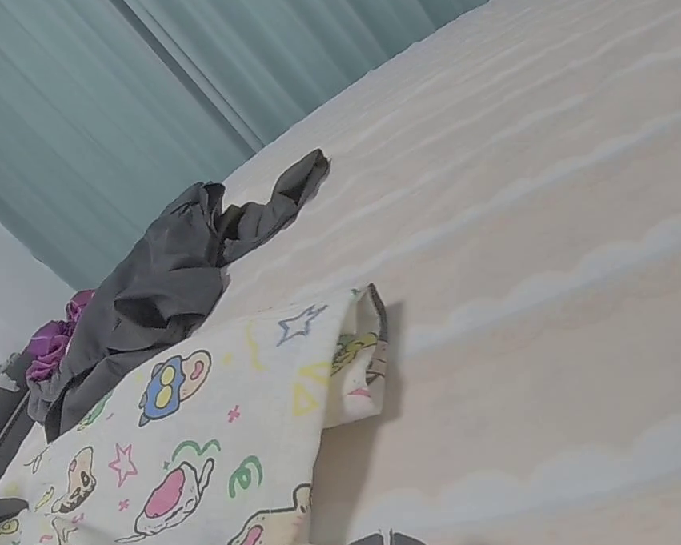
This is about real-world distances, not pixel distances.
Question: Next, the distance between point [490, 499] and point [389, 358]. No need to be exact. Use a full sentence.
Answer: The segment joining point [490, 499] and point [389, 358] has a length of 8 cm.

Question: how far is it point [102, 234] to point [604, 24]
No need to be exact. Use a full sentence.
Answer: The segment joining point [102, 234] and point [604, 24] has a length of 236 cm.

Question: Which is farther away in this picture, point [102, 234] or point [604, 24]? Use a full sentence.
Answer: As for point [102, 234] and point [604, 24], the farther away is point [102, 234].

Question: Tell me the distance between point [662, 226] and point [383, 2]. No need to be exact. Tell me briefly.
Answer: The estimated distance from point [383, 2] to point [662, 226] is 153 cm.

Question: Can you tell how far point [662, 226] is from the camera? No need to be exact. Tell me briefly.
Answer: The camera sees point [662, 226] at a depth of 13 cm.

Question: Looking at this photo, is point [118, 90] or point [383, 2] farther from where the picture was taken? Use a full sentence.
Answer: Between point [118, 90] and point [383, 2], the object deeper in the scene is point [118, 90].

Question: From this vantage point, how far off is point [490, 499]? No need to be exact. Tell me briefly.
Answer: Point [490, 499] is at a depth of 10 cm.

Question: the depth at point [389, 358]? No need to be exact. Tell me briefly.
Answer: The distance between the lens and point [389, 358] is 17 cm.

